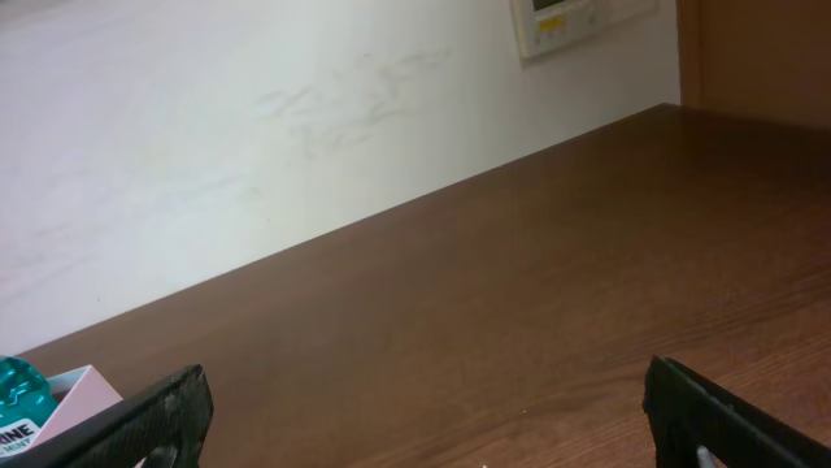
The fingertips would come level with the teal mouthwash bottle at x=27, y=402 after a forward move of 0.13 m.
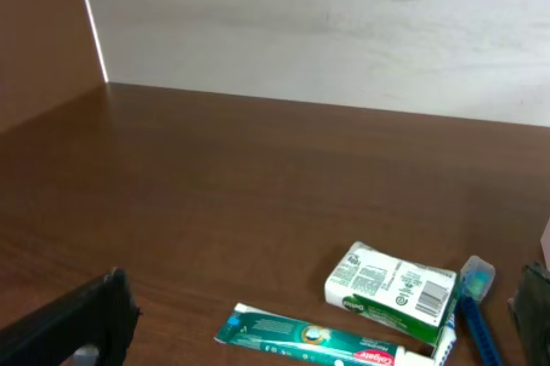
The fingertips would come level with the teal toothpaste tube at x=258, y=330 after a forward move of 0.12 m.
